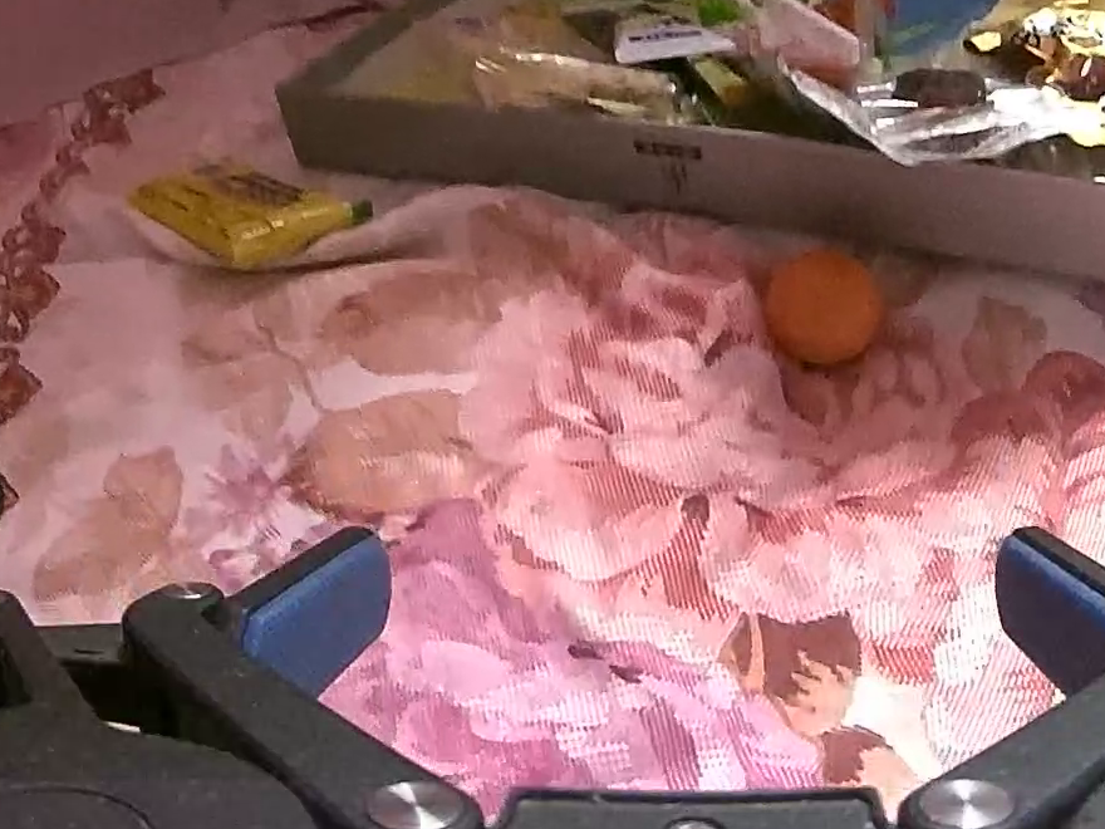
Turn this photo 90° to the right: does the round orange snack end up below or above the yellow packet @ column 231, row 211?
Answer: below
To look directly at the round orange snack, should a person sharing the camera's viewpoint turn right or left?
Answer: right
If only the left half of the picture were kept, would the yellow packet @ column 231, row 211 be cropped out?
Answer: no
